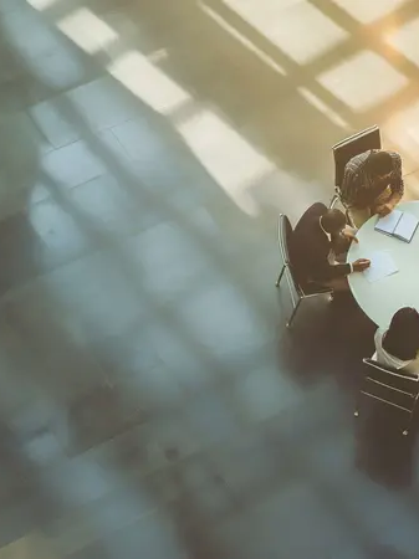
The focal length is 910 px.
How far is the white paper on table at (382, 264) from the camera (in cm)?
608.6
